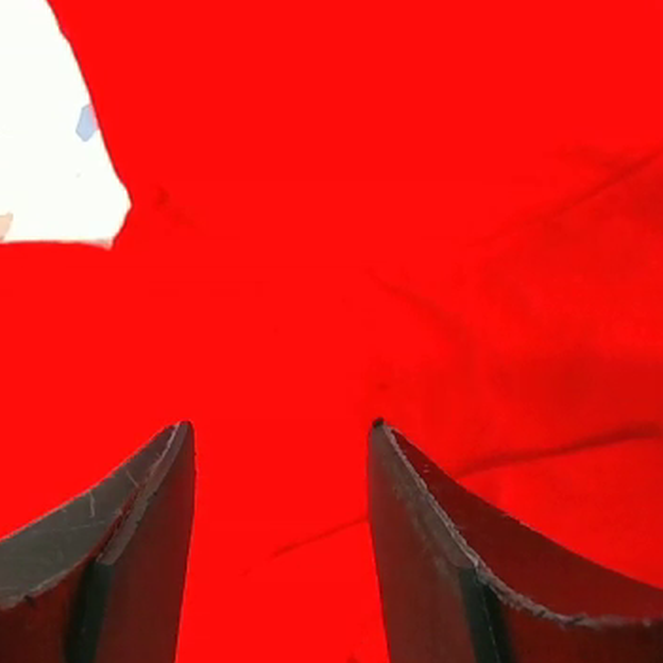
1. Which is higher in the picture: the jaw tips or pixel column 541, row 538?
The jaw tips.
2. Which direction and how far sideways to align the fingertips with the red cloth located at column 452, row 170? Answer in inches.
2.0 inches right.
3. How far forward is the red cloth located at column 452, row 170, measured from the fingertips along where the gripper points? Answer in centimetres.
~10.0 centimetres.
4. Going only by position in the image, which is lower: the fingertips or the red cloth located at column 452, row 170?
The fingertips.
